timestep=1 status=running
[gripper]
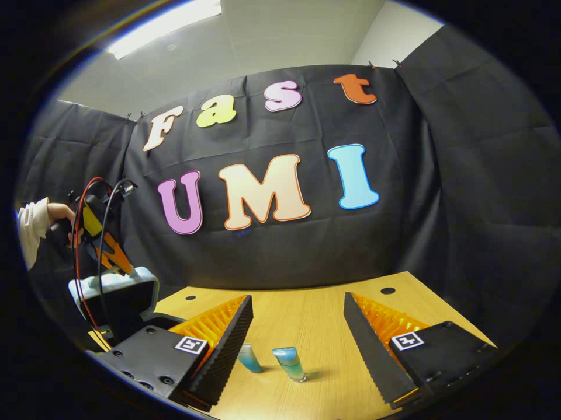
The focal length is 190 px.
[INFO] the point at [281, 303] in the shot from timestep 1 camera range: 64.4 centimeters
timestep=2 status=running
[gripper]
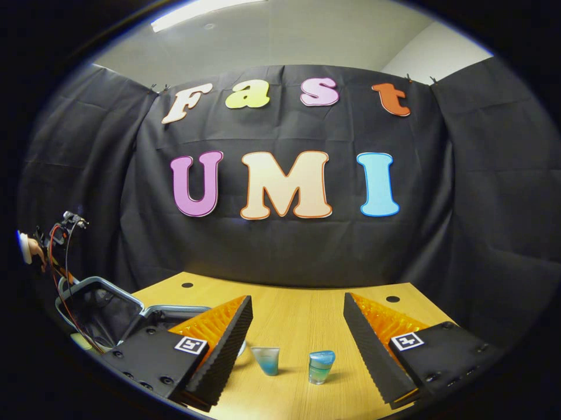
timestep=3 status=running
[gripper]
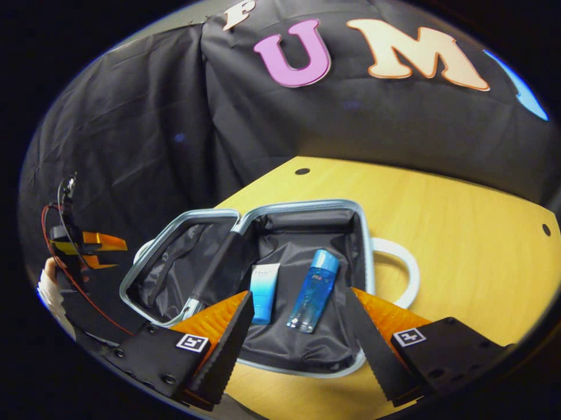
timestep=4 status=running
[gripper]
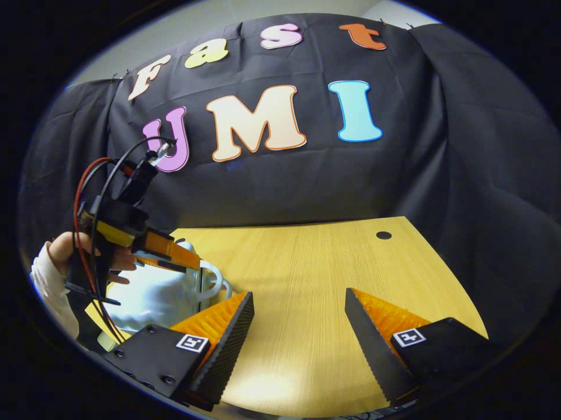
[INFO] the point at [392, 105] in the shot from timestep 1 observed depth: 74.1 centimeters
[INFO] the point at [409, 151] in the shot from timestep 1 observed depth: 70.0 centimeters
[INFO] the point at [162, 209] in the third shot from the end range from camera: 85.1 centimeters
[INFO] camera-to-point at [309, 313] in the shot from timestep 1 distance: 53.7 centimeters
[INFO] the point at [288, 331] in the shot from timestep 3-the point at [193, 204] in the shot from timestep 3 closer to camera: The point at [288, 331] in the shot from timestep 3
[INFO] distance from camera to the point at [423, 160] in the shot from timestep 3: 43.2 centimeters
